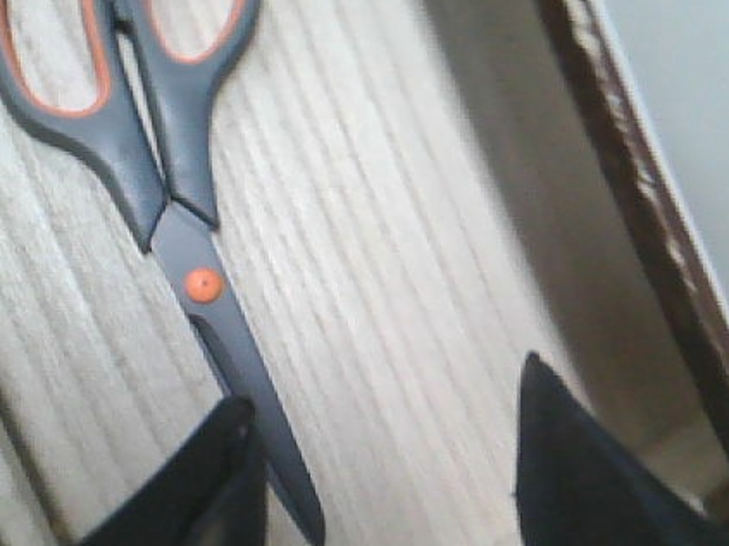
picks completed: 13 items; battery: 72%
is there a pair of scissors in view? yes, there's a pair lying on the left side.
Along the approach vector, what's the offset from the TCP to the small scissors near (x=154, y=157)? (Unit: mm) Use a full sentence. Depth-wise, along the approach, the small scissors near (x=154, y=157) lies in front of the fingers by 125 millimetres.
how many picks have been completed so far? 13 items
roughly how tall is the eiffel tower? about 330 metres
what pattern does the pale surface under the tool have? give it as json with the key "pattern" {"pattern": "wood grain lines"}
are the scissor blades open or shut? shut
